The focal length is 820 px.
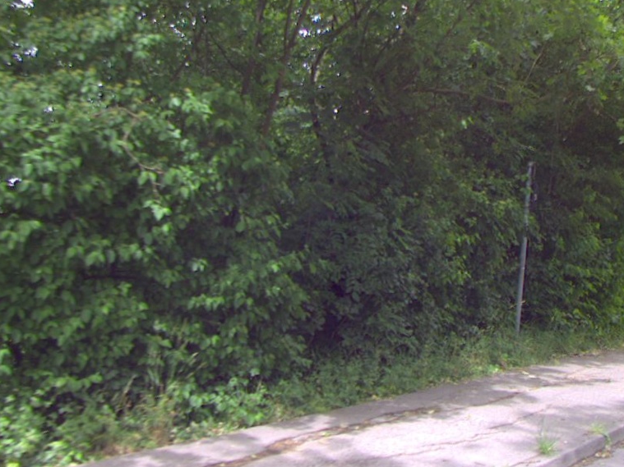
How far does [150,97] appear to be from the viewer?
24.0 feet

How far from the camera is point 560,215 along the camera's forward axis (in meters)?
13.2

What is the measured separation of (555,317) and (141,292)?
26.3ft

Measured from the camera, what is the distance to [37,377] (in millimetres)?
5758

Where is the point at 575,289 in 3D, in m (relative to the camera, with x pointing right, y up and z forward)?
(4.22, -0.88, 13.43)

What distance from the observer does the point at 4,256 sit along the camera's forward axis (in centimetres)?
544

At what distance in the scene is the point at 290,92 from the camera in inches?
364

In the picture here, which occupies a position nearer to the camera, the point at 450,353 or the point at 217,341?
the point at 217,341

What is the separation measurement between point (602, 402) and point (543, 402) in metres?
0.61

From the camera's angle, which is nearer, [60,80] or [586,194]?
[60,80]

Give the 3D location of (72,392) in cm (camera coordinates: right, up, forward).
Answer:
(-195, -125, 651)

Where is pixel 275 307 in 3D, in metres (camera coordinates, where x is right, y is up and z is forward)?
(-0.36, -0.68, 7.77)

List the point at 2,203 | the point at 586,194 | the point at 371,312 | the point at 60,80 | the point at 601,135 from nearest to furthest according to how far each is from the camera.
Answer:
the point at 2,203
the point at 60,80
the point at 371,312
the point at 586,194
the point at 601,135

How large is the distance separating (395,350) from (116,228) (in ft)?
15.2

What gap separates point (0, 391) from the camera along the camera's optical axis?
5495 millimetres

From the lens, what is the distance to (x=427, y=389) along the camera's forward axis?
8.27m

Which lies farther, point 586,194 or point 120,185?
point 586,194

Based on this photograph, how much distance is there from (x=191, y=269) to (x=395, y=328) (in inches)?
122

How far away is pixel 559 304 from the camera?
13328mm

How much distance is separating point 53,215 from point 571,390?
553 cm

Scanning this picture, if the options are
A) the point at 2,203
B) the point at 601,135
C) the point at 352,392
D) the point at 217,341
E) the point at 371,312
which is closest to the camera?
the point at 2,203

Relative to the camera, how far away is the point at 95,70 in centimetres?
617

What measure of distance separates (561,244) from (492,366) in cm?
373
